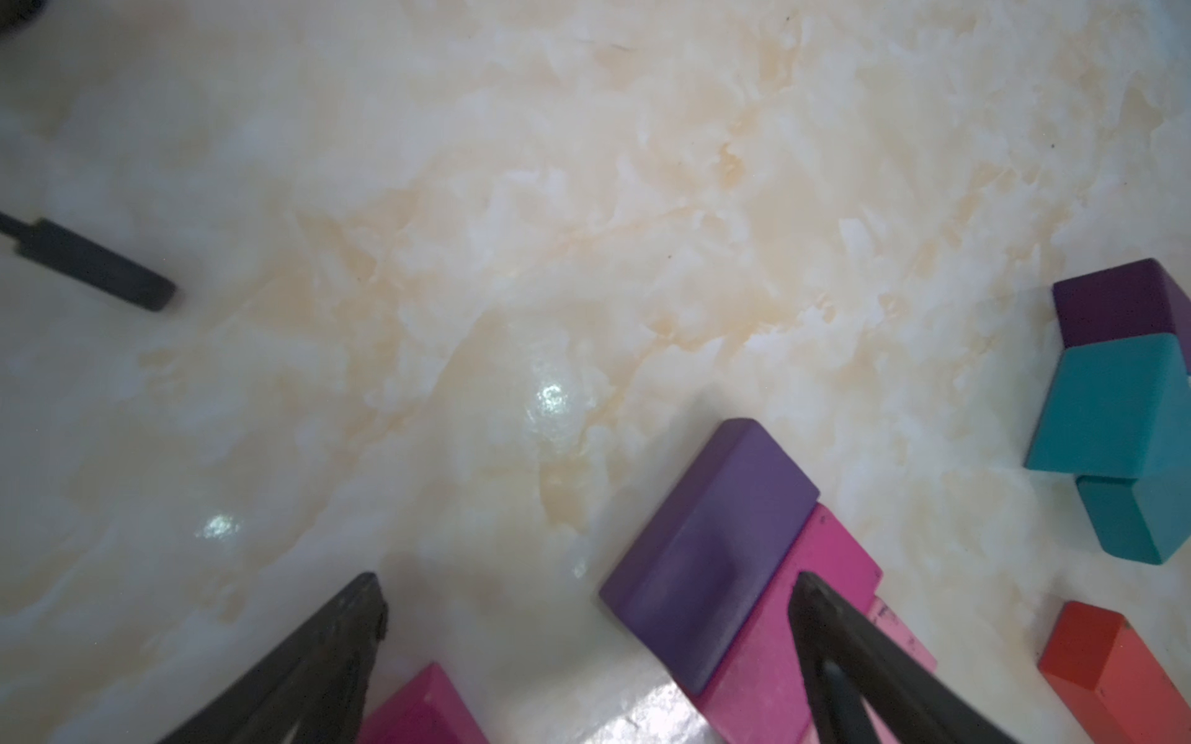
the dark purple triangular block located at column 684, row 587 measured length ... 58 millimetres
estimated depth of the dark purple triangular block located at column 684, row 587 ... 102 millimetres
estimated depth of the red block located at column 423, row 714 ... 83 millimetres
